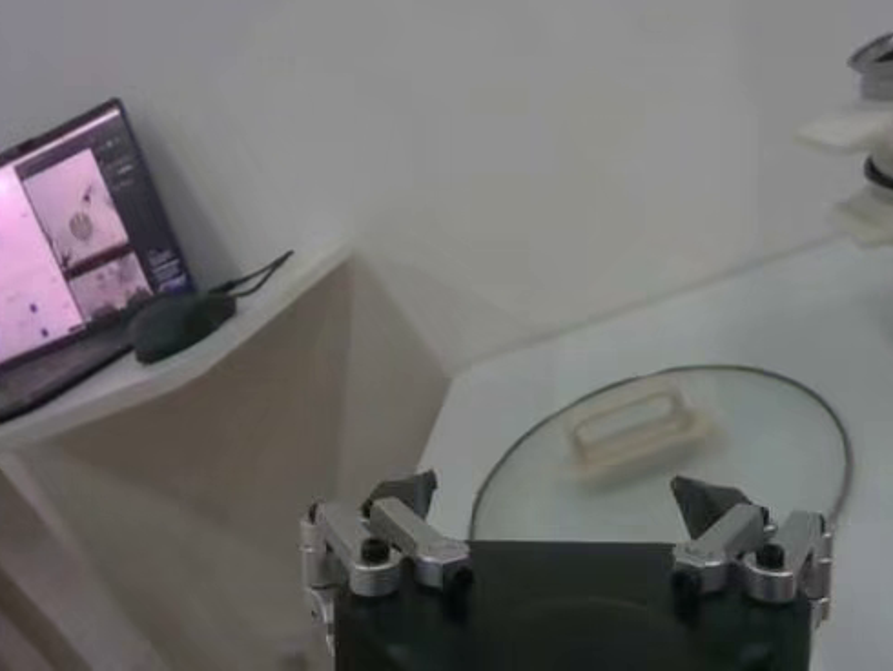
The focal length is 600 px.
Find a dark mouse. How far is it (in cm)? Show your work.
Pixel: (175, 320)
Edge pixels: (132, 342), (229, 297)
Apparent span = sqrt((229 - 132)^2 + (342 - 297)^2) = 107 px
Real span ≈ 8.9 cm
Depth = focal length * real span / apparent span = 600 * 8.9 / 107 = 49.9 cm
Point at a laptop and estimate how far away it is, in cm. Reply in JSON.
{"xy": [62, 245], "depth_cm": 72.3}
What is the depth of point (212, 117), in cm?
69.6
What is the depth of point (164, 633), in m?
1.050
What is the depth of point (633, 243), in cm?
71.1
